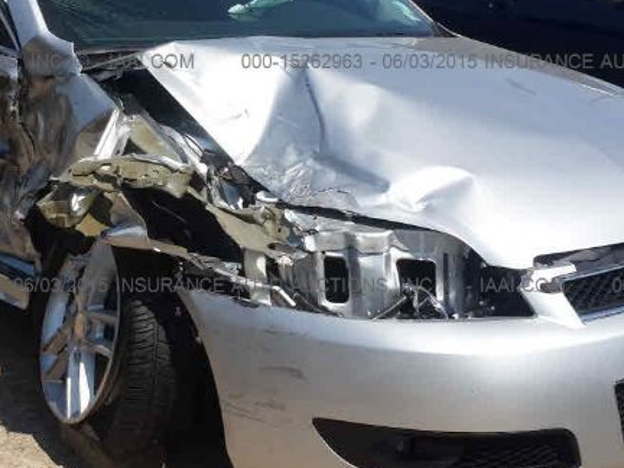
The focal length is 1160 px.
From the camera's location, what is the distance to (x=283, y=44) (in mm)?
3551

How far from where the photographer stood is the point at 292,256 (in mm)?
2724

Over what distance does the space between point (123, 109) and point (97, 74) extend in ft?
0.54

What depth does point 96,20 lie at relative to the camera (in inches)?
139

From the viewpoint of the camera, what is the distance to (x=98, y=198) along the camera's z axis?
9.83 feet

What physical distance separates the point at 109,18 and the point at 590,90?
4.98 ft

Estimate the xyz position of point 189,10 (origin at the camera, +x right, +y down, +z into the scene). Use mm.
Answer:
(-402, -736, 3775)

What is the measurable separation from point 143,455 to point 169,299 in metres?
0.49

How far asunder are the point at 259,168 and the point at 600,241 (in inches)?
33.3

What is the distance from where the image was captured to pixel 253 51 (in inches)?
132

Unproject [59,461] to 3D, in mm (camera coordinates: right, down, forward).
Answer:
(-735, 663, 3375)

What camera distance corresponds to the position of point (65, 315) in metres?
3.34

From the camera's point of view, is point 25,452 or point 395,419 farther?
point 25,452

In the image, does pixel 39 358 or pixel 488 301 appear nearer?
pixel 488 301

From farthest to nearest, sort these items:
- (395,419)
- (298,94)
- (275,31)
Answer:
(275,31), (298,94), (395,419)

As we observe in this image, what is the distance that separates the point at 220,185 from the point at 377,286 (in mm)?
494

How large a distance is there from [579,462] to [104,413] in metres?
1.24

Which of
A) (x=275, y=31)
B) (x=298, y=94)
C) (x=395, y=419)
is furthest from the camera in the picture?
(x=275, y=31)

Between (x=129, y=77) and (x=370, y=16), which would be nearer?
(x=129, y=77)

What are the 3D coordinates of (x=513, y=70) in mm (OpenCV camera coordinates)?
(646, -528, 3757)

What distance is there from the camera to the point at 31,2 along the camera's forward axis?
11.4 ft

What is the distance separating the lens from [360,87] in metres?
3.24

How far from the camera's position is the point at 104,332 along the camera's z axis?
318cm
